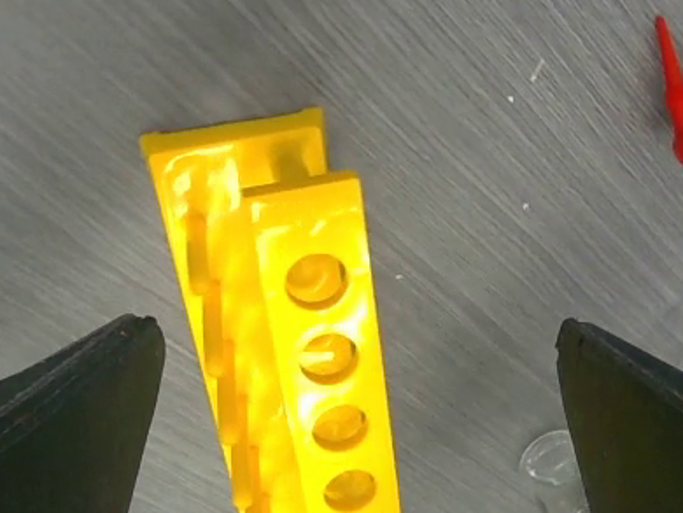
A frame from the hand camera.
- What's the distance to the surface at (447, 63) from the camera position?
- It's about 12.1 inches away.
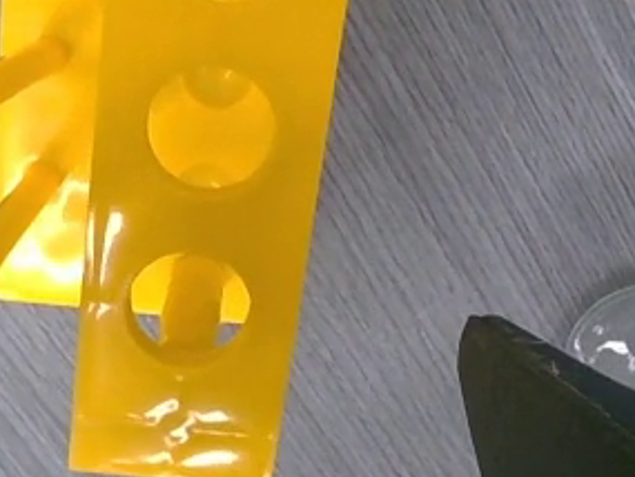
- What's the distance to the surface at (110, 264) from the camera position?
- It's about 5.8 inches away.
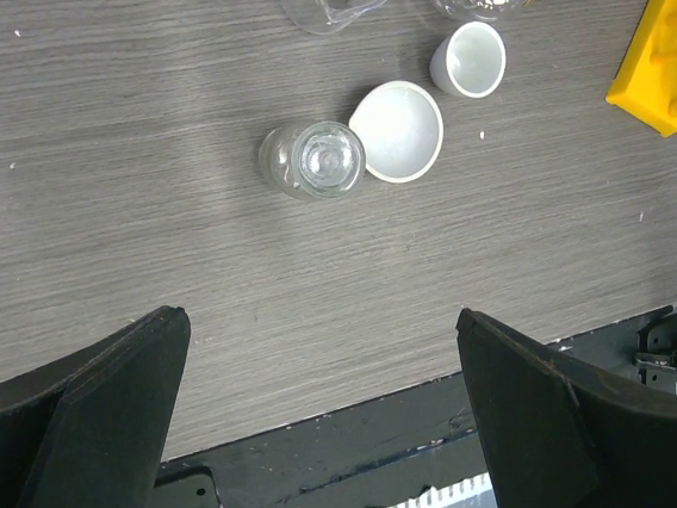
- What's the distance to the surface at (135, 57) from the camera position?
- It's about 10.8 inches away.
